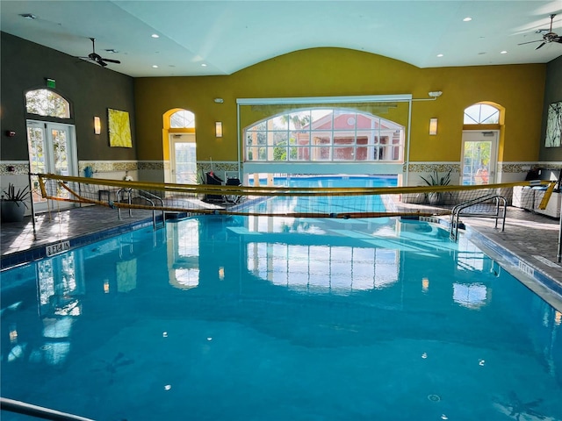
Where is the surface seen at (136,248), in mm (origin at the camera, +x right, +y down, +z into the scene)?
(-2619, 692, 7023)

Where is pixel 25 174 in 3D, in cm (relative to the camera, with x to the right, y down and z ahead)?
(-570, -81, 862)

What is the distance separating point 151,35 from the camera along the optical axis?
8500mm

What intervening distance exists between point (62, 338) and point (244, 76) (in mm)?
10680

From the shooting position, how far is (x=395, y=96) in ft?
39.2

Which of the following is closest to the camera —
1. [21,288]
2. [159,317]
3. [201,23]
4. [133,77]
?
[159,317]

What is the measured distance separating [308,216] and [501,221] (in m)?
4.74

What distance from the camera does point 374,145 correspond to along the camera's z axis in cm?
1264

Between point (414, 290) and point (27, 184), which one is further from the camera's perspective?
point (27, 184)

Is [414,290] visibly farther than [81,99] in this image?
No

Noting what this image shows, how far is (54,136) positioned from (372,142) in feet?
30.3

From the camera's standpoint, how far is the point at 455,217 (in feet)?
27.8

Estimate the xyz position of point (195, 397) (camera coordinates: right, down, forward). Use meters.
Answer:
(-0.62, 1.36, 2.81)

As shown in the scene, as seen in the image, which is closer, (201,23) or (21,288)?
(21,288)

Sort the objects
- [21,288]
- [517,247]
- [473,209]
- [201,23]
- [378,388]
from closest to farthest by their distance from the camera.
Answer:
[378,388]
[21,288]
[517,247]
[201,23]
[473,209]

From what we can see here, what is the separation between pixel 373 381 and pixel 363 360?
12.0 inches

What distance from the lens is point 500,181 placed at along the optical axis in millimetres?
11719

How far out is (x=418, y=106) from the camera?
11.9 m

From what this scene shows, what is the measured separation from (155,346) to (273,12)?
304 inches

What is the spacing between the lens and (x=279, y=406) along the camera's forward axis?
2.74m

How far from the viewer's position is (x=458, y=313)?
4.30 meters

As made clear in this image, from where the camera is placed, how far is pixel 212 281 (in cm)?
534

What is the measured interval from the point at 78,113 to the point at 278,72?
607cm
